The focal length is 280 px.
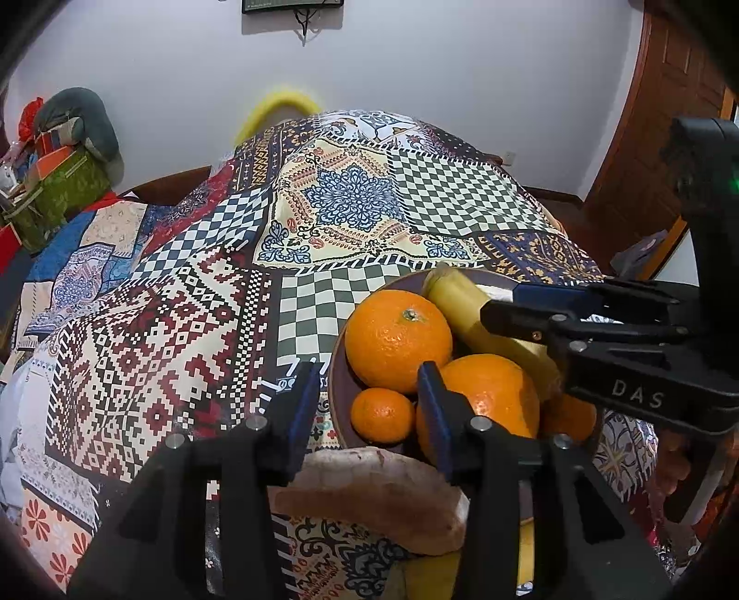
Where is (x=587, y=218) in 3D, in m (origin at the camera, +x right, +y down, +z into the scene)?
(1.677, -0.614, 1.662)

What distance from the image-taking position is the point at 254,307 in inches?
8.02

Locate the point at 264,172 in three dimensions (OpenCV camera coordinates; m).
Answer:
(-0.157, -0.187, 0.374)

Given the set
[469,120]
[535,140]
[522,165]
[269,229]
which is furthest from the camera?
[522,165]

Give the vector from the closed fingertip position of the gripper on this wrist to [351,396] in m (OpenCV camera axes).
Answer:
(-0.011, 0.022, 0.025)

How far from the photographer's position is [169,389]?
130mm

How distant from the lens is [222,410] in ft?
0.459

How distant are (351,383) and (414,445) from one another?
52mm

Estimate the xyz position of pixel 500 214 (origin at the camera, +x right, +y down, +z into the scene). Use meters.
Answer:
(0.183, -0.117, 0.359)

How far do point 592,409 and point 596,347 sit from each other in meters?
0.085

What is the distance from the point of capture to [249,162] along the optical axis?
15.58 inches

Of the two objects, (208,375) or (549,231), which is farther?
(549,231)

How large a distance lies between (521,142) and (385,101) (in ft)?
2.882

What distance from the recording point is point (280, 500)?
0.106 metres

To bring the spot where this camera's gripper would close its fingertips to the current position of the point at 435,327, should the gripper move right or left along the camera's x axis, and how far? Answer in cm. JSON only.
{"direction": "right", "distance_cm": 3.6}

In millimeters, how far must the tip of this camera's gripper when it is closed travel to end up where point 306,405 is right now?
45

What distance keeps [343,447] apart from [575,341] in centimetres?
12.2

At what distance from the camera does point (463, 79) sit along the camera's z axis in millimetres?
1021

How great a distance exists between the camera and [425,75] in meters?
0.998

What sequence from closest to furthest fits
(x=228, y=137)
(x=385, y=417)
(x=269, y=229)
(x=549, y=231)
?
(x=385, y=417), (x=269, y=229), (x=549, y=231), (x=228, y=137)

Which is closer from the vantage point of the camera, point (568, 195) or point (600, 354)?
point (600, 354)

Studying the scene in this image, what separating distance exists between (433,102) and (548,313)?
1.401m

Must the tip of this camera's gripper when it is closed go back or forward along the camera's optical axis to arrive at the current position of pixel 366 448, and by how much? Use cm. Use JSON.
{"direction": "back", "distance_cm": 1.8}

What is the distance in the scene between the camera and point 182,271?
198mm

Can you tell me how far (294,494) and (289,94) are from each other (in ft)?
4.382

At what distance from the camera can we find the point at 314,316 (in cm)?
20.0

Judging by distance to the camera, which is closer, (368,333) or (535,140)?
(368,333)
